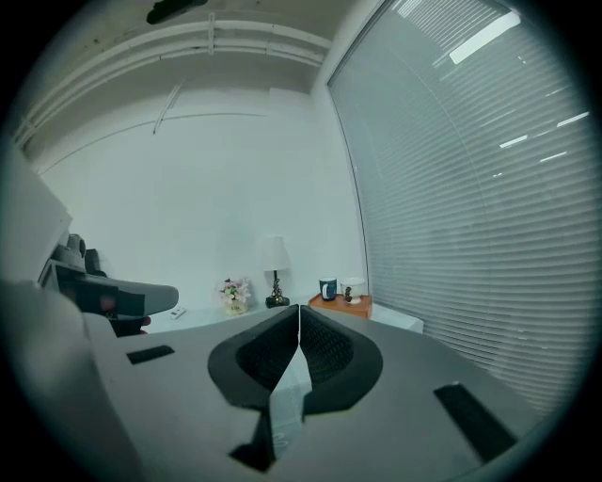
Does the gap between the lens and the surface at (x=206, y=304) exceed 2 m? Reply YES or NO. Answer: NO.
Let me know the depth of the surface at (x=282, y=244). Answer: 0.741 m.
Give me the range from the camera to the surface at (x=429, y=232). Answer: 0.406 m.
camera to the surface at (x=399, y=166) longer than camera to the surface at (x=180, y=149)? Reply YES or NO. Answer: NO.
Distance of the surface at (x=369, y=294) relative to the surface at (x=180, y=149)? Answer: 1.476 m.
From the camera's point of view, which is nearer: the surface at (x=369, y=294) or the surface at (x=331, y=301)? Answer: The surface at (x=331, y=301).
